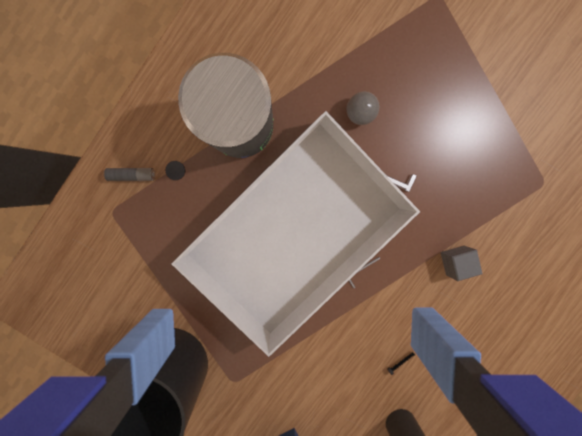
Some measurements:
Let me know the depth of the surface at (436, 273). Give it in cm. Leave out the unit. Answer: 39.6
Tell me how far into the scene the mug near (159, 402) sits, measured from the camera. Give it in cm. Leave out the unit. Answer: 38.9
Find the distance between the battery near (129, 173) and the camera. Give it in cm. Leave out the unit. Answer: 35.9
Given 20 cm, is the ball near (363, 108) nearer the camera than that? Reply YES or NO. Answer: NO.
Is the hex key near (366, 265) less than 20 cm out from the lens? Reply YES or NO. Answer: NO.
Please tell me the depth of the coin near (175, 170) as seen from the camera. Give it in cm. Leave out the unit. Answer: 37.2
